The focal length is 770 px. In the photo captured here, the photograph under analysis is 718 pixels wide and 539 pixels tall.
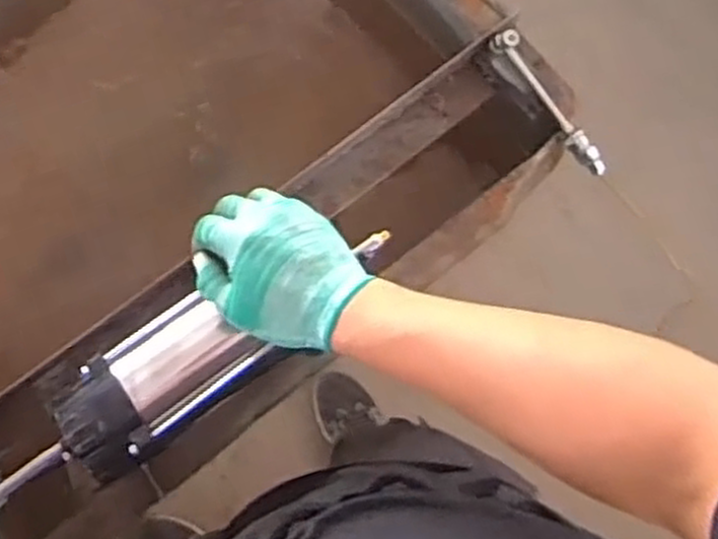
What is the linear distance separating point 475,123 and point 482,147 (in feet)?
0.10

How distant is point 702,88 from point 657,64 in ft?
0.34

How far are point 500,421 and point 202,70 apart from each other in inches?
24.31

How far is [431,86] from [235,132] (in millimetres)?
269

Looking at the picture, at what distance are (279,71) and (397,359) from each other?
531 mm

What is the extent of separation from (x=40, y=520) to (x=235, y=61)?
1.963 ft

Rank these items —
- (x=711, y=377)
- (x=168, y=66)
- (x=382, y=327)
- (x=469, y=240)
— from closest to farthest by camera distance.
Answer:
(x=711, y=377), (x=382, y=327), (x=469, y=240), (x=168, y=66)

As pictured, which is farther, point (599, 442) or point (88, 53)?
point (88, 53)

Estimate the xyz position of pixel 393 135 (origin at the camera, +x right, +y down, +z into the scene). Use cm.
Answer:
(3.4, -13.8, 78.3)

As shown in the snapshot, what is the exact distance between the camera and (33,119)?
0.85m

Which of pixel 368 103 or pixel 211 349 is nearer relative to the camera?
pixel 211 349

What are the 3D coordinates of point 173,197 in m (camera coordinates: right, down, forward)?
(-0.228, -0.089, 0.921)

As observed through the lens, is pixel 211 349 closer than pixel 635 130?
Yes

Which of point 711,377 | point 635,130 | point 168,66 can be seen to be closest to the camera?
point 711,377

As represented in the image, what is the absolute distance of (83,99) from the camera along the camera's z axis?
34.61 inches

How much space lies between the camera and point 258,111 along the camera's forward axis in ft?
3.06

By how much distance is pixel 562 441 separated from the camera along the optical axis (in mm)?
475

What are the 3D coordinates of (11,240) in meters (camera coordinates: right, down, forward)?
(-0.405, -0.033, 0.851)

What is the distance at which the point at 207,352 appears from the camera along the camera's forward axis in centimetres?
63.7

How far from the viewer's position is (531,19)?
182.9 centimetres

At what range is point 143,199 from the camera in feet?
2.98

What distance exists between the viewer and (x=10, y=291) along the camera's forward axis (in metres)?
0.85

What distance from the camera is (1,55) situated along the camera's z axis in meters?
0.84
